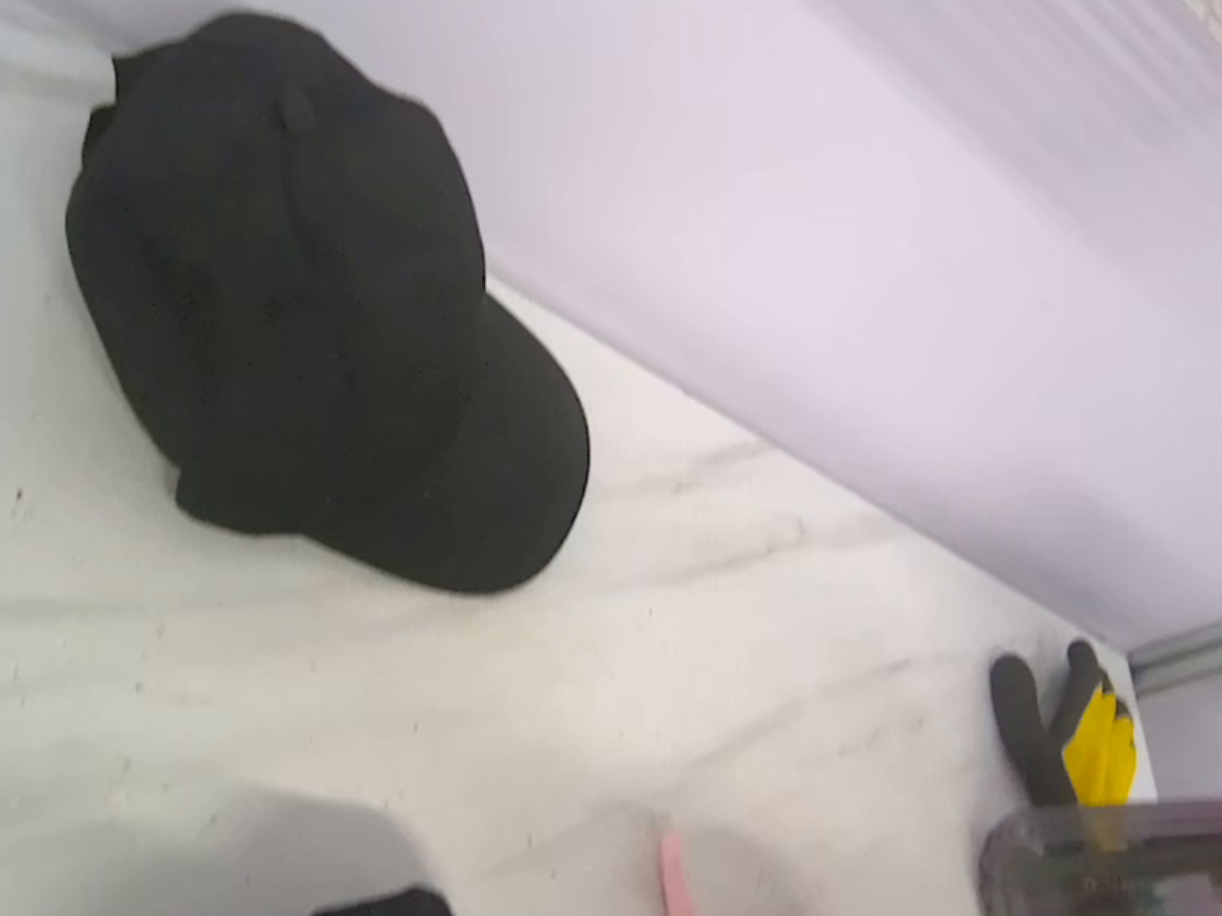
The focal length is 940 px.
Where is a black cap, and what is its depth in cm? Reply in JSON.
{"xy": [355, 411], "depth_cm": 36.5}
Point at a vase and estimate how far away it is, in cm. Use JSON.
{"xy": [1120, 894], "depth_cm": 51.8}
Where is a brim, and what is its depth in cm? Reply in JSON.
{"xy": [467, 527], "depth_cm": 43.7}
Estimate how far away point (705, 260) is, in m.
0.54
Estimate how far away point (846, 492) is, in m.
0.65
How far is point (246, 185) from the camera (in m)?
0.33
